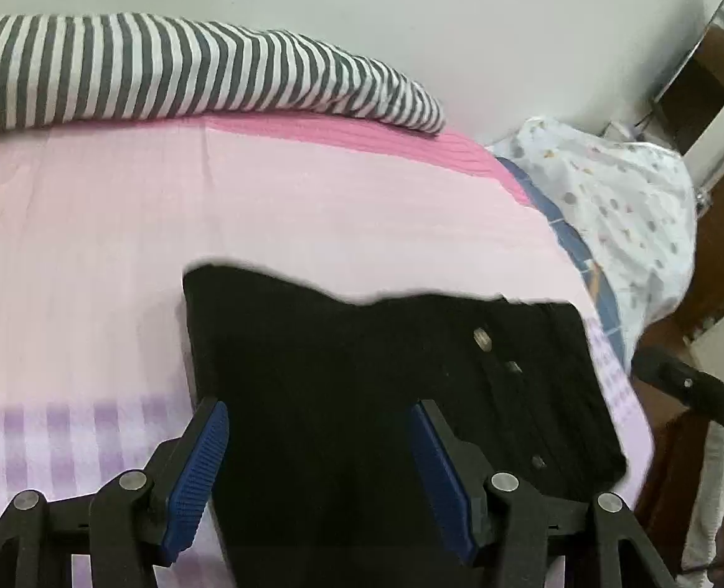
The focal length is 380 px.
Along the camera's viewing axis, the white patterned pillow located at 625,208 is 797 mm out.
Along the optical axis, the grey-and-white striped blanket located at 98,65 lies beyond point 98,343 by 47 mm.
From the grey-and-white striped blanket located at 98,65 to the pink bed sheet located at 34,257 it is 166 mm.
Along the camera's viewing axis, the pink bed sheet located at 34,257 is 162 mm out.
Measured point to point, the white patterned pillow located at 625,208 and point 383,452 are 963 mm apart.
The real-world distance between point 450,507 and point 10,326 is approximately 211 mm.
